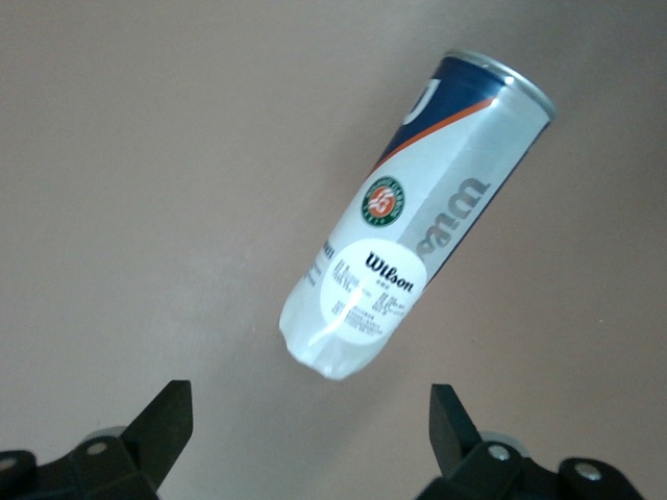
Question: depth of the can
Answer: About 8.4 inches.

Question: How far does the can extend at its longest?
Answer: About 8.3 inches.

Question: Give me the width of the can, please.
Answer: About 2.6 inches.

